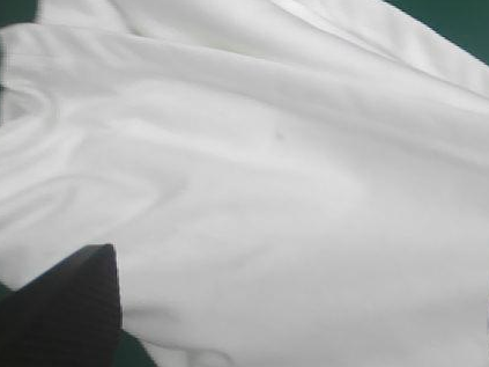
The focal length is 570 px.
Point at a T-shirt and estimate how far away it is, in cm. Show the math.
Position in the image: (280, 200)
Endpoints: (157, 365), (378, 0)
Size in the image = √((378 - 157)² + (365 - 0)²) = 427 px
True size ≈ 20.3 cm
Distance from the camera = focal length · true size / size in the image = 570 · 20.3 / 427 = 27.1 cm
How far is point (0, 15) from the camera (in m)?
0.345
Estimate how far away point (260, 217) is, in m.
0.266
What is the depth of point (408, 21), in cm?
26.2
